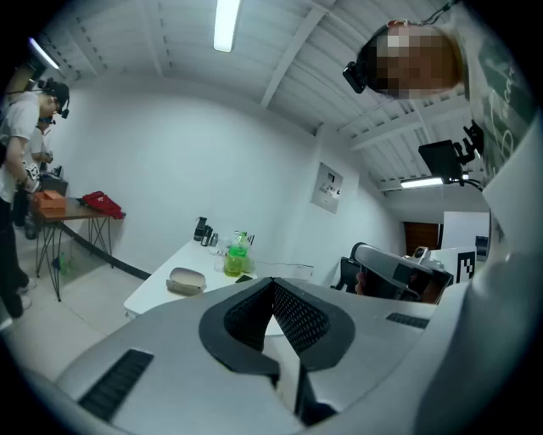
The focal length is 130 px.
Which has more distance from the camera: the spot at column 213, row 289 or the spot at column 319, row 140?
The spot at column 319, row 140.
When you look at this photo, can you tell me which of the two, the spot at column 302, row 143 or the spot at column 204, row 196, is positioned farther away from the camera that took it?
The spot at column 302, row 143.
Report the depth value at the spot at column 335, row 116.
About 1.54m.
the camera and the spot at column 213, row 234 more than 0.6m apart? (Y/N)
Y.
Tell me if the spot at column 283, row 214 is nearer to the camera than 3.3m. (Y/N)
Y.
